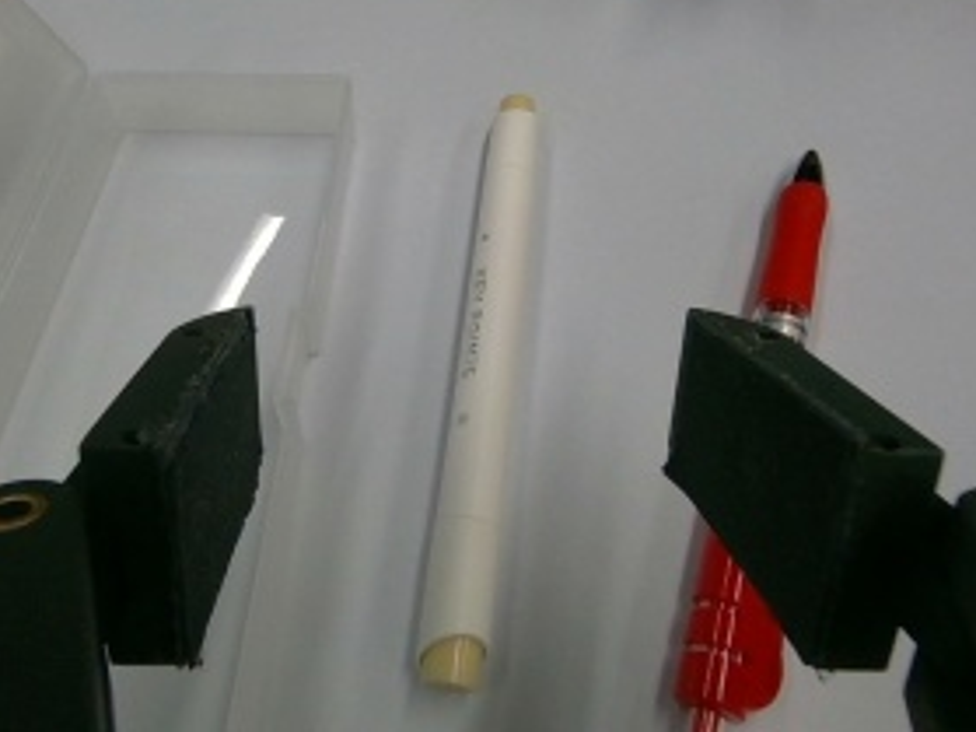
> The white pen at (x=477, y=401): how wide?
Looks like 12mm.
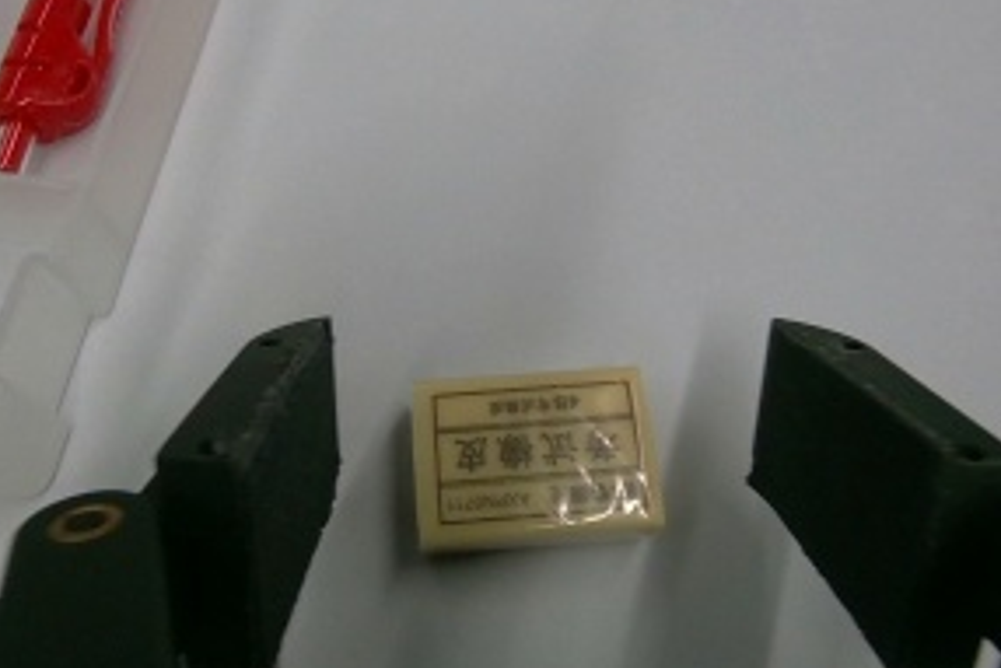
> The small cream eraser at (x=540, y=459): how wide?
Looks like 23mm.
